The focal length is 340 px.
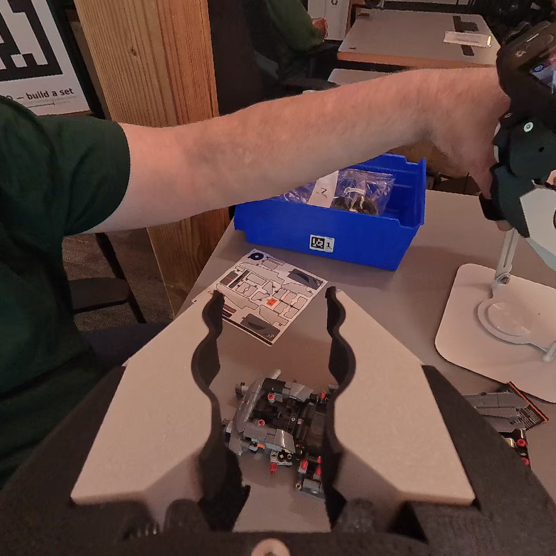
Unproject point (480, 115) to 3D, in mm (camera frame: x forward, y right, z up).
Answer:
(295, 162, 126)

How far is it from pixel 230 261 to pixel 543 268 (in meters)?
0.534

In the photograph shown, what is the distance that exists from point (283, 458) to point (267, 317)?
21.5 centimetres

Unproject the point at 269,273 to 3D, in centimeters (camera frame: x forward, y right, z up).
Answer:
(57.3, -1.4, 0.4)

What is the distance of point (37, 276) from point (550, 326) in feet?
2.244

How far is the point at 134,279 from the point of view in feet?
5.760

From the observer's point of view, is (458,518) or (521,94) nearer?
(458,518)

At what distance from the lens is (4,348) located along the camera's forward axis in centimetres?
31.5

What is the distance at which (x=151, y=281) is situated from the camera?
1.752 metres

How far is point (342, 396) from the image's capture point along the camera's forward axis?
7.9 centimetres

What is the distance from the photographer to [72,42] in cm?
72.3

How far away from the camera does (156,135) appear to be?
1.368ft

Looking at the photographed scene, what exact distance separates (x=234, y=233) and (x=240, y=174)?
27.0cm

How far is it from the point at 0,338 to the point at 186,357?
1.075 ft

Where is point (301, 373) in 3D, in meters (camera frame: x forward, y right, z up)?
(0.432, 0.030, -0.126)

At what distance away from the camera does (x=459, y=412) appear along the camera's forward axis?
75 millimetres

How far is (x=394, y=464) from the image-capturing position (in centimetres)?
6.3

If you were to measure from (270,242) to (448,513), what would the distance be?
569 millimetres

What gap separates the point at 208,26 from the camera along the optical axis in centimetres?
74.8
